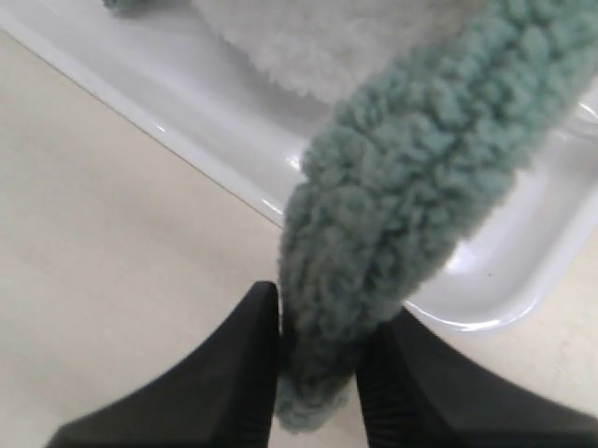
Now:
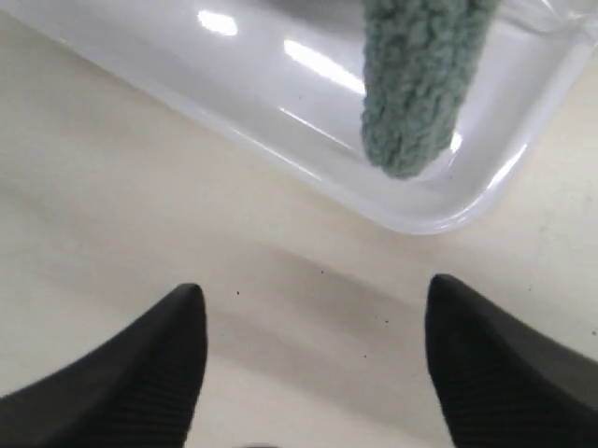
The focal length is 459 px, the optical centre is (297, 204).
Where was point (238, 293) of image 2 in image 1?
hidden
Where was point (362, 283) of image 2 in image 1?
hidden
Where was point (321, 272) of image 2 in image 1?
hidden
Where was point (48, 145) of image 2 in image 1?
[41, 156]
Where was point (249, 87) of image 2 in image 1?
[274, 135]
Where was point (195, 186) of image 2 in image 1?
[193, 227]
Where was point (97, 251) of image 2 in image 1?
[60, 282]
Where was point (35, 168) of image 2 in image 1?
[19, 178]
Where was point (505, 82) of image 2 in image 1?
[540, 179]
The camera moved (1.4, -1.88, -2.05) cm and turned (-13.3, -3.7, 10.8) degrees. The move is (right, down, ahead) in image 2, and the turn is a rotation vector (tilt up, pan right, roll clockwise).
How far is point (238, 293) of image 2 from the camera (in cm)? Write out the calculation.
In image 1: hidden, so can't triangulate
Depth by eye ≈ 21.0 cm
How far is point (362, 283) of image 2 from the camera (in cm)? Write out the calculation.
In image 1: hidden, so can't triangulate
Depth by eye ≈ 19.9 cm
